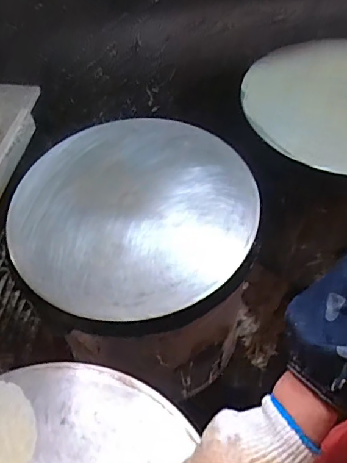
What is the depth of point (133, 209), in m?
0.732
